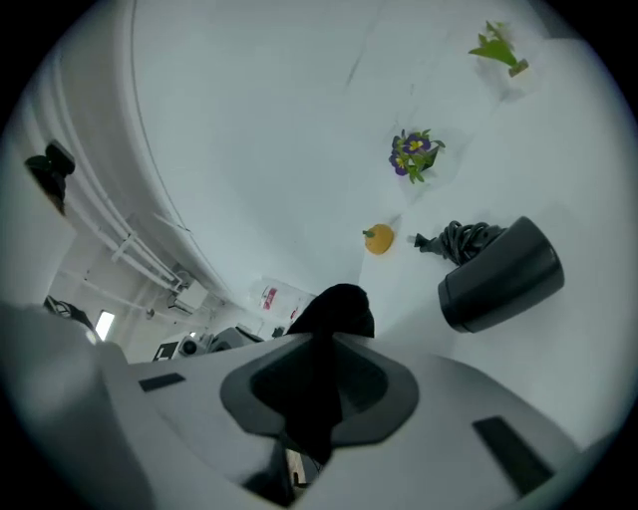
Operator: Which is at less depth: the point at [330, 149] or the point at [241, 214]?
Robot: The point at [330, 149].
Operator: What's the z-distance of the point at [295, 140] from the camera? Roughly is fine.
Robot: 371 millimetres.
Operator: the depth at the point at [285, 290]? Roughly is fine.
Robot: 1300 millimetres.
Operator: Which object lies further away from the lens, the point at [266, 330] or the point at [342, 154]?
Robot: The point at [266, 330].
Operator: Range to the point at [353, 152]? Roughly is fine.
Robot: 354 millimetres.
